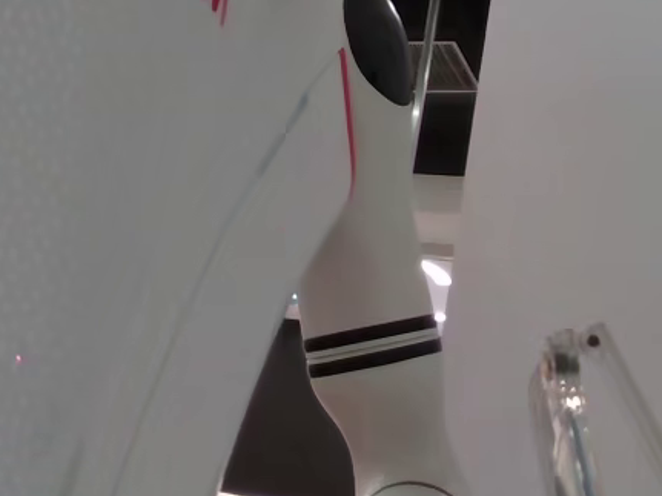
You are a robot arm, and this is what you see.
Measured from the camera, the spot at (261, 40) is 0.25 meters away.
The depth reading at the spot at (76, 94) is 0.18 meters.
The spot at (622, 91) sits 0.67 meters from the camera.
